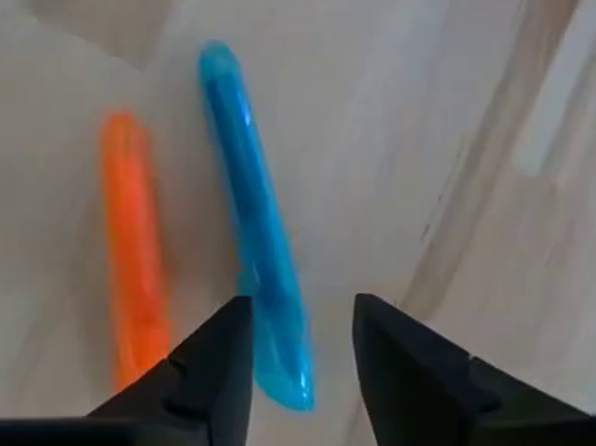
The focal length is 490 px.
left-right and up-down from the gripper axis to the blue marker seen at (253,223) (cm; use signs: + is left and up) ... +1.2, +1.8
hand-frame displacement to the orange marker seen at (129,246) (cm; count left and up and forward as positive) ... +4.1, +1.3, +0.8
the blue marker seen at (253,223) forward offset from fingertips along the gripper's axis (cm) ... 1.0
